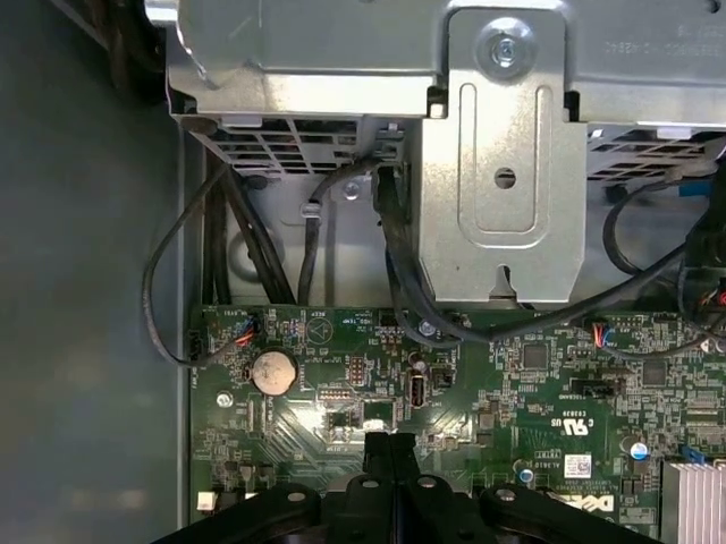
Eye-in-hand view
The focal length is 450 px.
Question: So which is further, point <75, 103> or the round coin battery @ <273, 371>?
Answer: The round coin battery @ <273, 371>

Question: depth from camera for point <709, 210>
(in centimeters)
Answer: 16.3 centimetres

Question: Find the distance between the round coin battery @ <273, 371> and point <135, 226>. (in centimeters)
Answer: 8.6 centimetres

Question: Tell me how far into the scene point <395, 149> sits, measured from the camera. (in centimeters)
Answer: 15.9 centimetres

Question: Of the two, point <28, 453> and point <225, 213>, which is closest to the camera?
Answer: Point <28, 453>

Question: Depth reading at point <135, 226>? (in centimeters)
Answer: 15.8 centimetres

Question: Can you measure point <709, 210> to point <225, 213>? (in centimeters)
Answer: 20.4 centimetres

